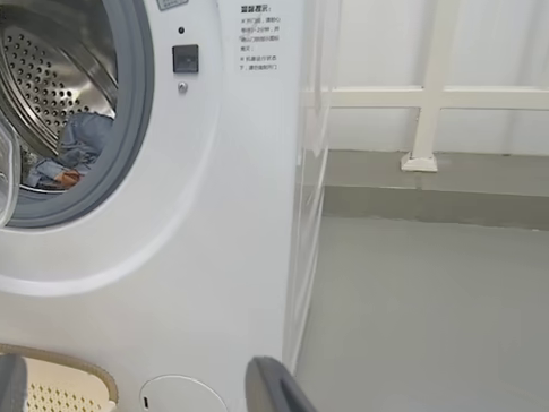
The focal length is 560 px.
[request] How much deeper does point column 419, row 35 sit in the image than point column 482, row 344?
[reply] 30.9 cm
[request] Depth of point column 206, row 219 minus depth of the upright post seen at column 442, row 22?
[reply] -62.1 cm
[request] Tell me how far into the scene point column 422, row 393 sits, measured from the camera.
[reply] 75.4 cm
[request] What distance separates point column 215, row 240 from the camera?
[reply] 49.8 cm
